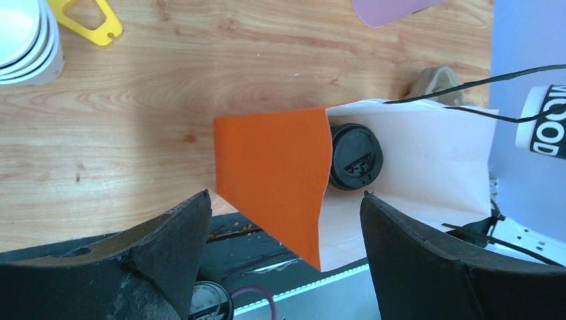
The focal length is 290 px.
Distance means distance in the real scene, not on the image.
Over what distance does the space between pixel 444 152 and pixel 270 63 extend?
279 mm

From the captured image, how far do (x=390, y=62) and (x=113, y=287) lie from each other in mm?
604

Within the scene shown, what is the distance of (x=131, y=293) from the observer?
0.072m

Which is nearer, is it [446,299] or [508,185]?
[446,299]

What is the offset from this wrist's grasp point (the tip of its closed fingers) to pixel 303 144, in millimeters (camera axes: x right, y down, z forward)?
(12, -30, 54)

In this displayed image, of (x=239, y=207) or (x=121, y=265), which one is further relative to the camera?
(x=239, y=207)

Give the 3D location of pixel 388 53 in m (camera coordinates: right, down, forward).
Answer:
(0.196, -0.214, 0.562)

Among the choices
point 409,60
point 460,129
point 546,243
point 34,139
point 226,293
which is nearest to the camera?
point 460,129

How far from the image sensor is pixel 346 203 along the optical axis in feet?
1.173

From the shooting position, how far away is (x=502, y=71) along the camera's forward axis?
2.465 feet

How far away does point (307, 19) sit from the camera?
470 millimetres

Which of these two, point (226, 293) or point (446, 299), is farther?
point (226, 293)

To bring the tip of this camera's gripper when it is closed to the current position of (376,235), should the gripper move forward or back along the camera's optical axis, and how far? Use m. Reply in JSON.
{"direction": "back", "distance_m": 0.027}

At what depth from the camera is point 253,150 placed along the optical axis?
280 mm

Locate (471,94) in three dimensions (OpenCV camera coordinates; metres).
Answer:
(0.455, -0.170, 0.709)

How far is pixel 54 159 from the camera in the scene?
329 mm

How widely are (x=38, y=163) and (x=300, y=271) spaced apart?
0.404 metres

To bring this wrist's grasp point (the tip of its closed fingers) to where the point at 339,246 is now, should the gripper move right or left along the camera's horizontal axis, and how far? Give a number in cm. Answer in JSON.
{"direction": "right", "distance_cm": 4.1}

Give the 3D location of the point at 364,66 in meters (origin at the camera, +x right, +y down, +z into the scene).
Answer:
(0.143, -0.180, 0.536)

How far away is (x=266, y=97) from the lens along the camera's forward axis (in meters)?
0.449

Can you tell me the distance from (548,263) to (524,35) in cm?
55.7

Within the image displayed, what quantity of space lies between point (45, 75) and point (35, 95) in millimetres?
78

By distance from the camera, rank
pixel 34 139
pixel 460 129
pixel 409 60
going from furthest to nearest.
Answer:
pixel 409 60 → pixel 34 139 → pixel 460 129

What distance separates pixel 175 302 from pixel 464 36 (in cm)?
81.1

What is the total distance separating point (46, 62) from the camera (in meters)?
0.230

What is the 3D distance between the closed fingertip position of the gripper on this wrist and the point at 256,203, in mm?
139

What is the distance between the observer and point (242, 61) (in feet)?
1.394
